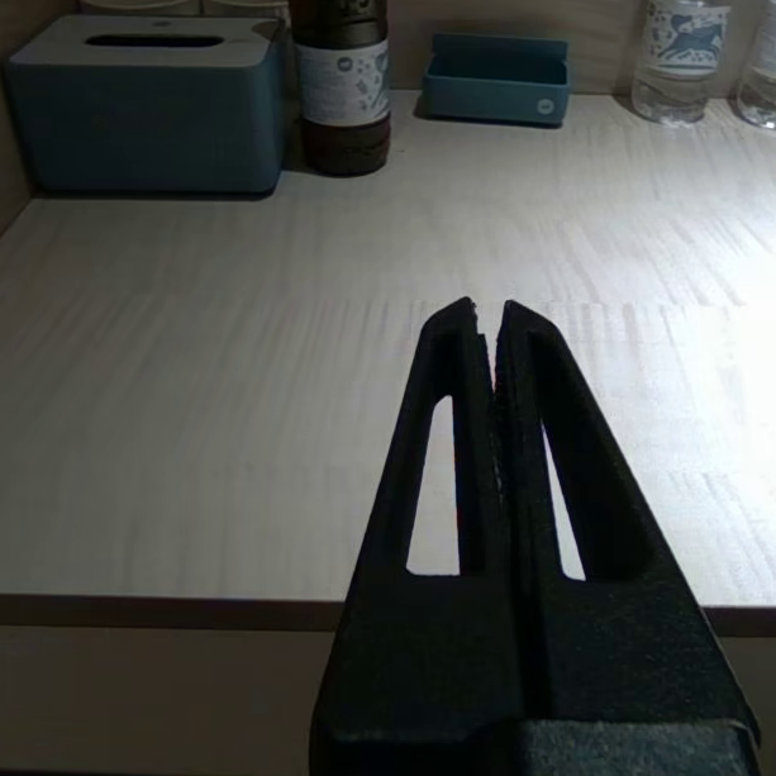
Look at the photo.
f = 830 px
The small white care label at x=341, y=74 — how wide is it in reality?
5.8 cm
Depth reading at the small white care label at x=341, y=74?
53.9 cm
